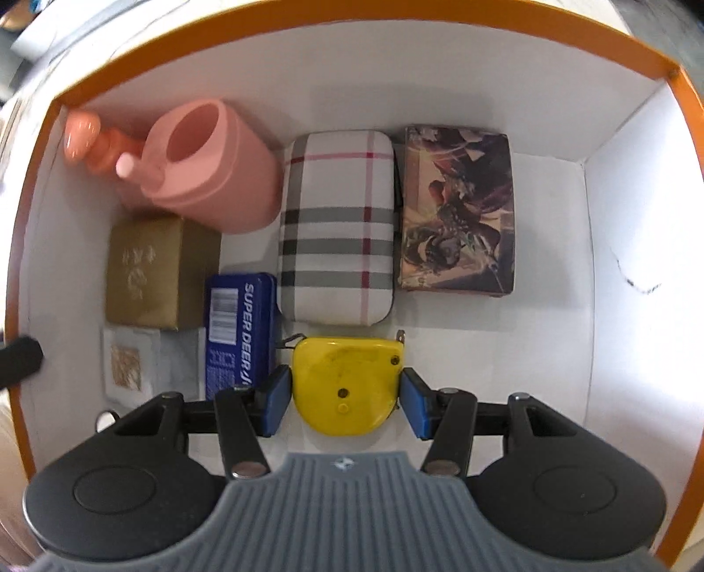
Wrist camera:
Input: In the real world, how wide is the plaid case at pixel (x=335, y=239)? Report lengths in inches. Format: JSON
Output: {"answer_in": 2.3}
Input: which one closer to camera, the plaid case at pixel (x=335, y=239) or the pink dispenser at pixel (x=203, y=167)? Format: JSON
Output: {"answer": "pink dispenser"}
